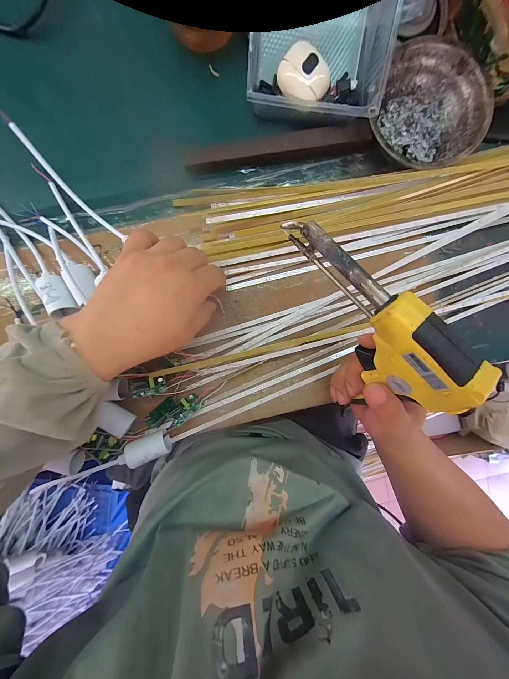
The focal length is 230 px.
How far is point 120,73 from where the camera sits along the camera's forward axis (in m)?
0.28

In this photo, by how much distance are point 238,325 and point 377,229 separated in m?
0.20

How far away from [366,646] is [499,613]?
12.6cm

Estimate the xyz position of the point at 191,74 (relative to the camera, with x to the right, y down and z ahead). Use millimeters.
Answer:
(-82, -341, 300)

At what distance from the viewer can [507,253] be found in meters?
0.28

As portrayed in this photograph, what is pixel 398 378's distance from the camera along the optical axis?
0.612 feet

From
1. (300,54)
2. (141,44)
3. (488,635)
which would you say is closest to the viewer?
(488,635)

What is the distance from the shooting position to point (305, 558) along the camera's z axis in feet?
0.75

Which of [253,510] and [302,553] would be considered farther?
[253,510]

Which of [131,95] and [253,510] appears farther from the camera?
[131,95]

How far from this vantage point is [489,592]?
0.21 m

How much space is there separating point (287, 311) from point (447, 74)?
1.012 feet

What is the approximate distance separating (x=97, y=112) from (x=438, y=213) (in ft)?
1.41

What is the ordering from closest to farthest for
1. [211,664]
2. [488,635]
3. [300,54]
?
1. [211,664]
2. [488,635]
3. [300,54]

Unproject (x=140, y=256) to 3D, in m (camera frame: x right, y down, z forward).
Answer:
(-0.092, -0.067, 0.187)

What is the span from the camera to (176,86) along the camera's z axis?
0.30 meters

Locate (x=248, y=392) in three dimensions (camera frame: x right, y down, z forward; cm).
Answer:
(-0.8, 6.6, 28.8)

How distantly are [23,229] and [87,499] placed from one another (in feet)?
2.08

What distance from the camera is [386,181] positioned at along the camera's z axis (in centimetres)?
25.1

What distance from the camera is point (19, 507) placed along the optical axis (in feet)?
1.76

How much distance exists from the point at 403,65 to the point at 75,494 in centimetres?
95.2

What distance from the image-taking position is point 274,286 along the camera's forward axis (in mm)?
284
